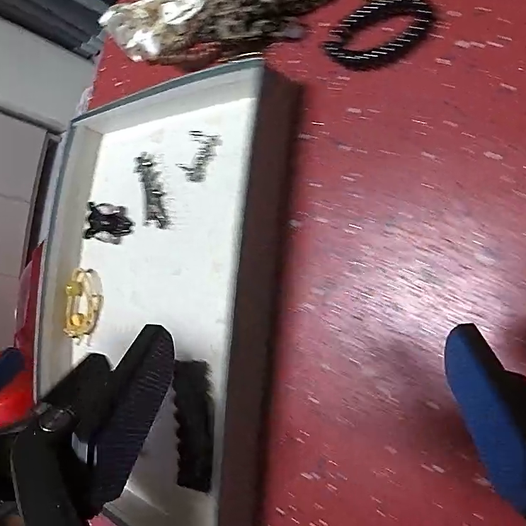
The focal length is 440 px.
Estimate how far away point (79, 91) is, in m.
1.46
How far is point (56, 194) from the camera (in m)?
0.32
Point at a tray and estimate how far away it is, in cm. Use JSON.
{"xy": [203, 277], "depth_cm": 25.0}
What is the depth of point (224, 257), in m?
0.24
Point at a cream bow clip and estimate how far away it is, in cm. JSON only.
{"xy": [151, 27], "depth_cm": 30.7}
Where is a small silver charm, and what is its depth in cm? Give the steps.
Position in the image: (207, 142)
Edge pixels: (190, 181), (206, 133)
Apparent size = √((206 − 190)² + (181 − 133)²) = 51 px
True size ≈ 3.3 cm
Distance = focal length × true size / apparent size = 440 × 3.3 / 51 = 28.5 cm
